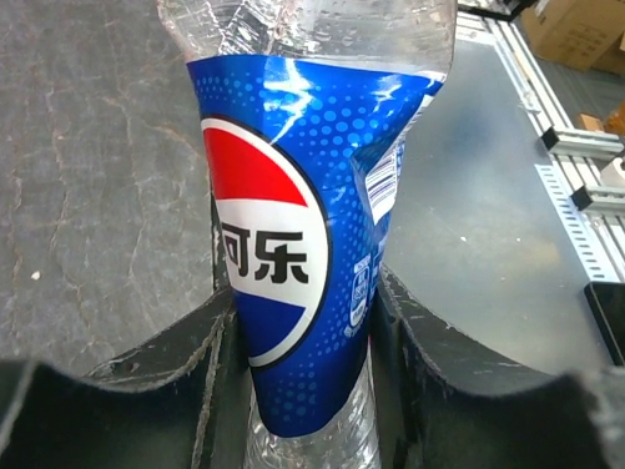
<question>Compared with point (195, 202), is point (428, 190) farther from the camera?</question>
<answer>yes</answer>
<question>For the log: distance between point (285, 129) and point (195, 202)?</question>
<answer>~43.5 cm</answer>
<question>distance point (428, 190) and point (295, 366)</question>
<answer>~53.7 cm</answer>
<question>Quick check: how far is point (557, 151) from point (407, 95)?</question>
<answer>~74.3 cm</answer>
<question>Which of the two, point (10, 257) or point (295, 366), is further from the camera?</question>
<answer>point (10, 257)</answer>
<question>Pick the nearer of point (557, 151) and point (407, 95).</question>
<answer>point (407, 95)</answer>
<question>Give me the range from the camera to point (285, 129).</question>
<answer>~8.7 cm</answer>
